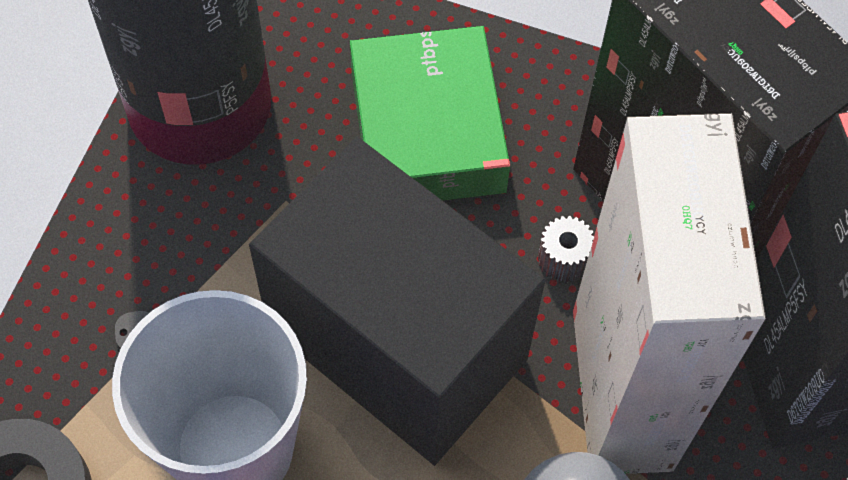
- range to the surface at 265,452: 58.2 centimeters
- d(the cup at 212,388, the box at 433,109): 17.7 centimeters
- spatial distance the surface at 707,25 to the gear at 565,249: 15.2 centimeters
